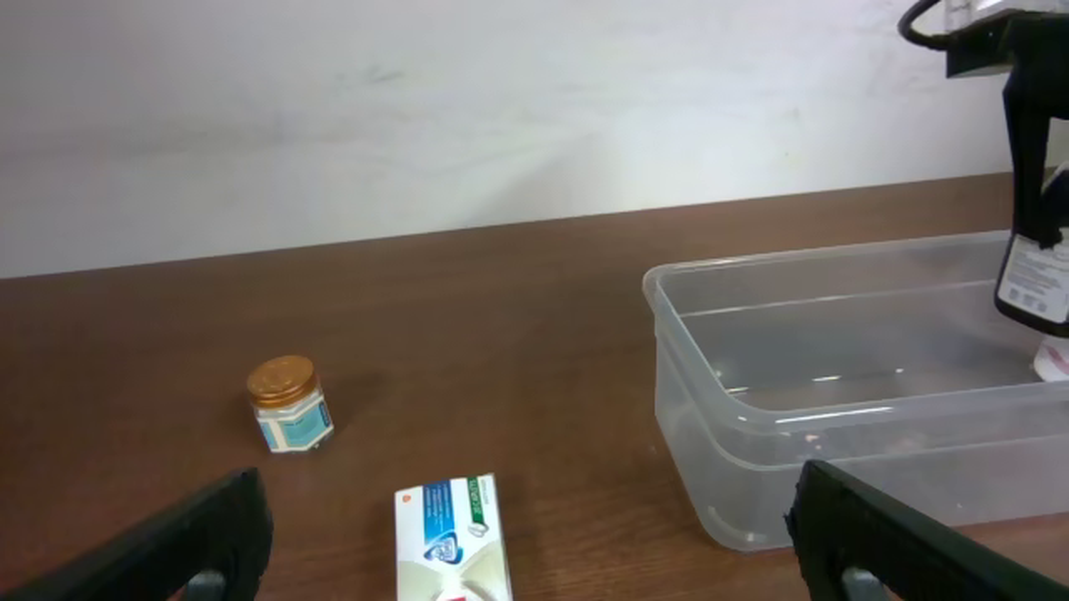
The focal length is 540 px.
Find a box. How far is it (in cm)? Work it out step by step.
Location: (451, 541)
Endpoints: (396, 541), (501, 537)
Span in pixels = √((501 − 396)² + (541 − 537)²) = 105 px
True span ≈ 4.9 cm
Distance = focal length × true span ÷ span in pixels = 540 × 4.9 ÷ 105 = 25.2 cm
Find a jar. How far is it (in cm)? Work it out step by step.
Location: (288, 399)
Endpoints: (274, 359), (304, 449)
Span in pixels = √((304 − 274)² + (449 − 359)²) = 95 px
True span ≈ 5.9 cm
Distance = focal length × true span ÷ span in pixels = 540 × 5.9 ÷ 95 = 33.5 cm
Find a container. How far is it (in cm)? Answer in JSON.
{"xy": [844, 358], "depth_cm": 34.5}
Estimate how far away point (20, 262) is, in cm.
57.8
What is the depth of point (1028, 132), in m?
0.25
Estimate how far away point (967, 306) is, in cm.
33.2
